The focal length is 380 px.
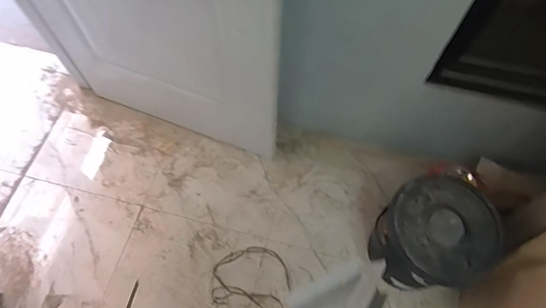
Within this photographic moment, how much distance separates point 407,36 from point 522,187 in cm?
69.1

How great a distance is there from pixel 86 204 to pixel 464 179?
1.330 meters

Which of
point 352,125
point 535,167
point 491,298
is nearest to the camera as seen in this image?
point 491,298

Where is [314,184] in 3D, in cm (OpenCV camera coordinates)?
(15.8, 11.6, 144.0)

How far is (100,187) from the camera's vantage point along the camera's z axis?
142.4 cm

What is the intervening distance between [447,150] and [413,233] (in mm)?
555

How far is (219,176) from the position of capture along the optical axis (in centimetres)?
145.5

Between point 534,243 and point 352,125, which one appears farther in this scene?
point 352,125

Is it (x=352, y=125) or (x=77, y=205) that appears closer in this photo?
(x=77, y=205)

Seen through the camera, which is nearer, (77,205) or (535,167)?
(535,167)

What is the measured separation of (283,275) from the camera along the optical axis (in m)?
1.295

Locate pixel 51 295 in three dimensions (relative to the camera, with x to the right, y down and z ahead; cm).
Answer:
(-73.8, 47.2, 125.8)

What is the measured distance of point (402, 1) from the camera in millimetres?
1490

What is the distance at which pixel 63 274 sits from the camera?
4.241ft

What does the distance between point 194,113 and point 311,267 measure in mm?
754

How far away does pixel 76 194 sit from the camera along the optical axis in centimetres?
140.5

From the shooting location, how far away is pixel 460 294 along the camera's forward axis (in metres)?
1.212

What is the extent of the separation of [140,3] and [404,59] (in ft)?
3.332

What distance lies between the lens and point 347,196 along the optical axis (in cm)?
141.8

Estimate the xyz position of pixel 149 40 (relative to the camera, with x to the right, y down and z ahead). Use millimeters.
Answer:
(-452, -414, 1375)

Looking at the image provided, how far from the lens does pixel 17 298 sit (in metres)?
1.249

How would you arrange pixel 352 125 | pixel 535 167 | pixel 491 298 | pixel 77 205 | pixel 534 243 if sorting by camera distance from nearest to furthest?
pixel 534 243, pixel 491 298, pixel 535 167, pixel 77 205, pixel 352 125

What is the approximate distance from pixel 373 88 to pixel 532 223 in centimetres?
73.7
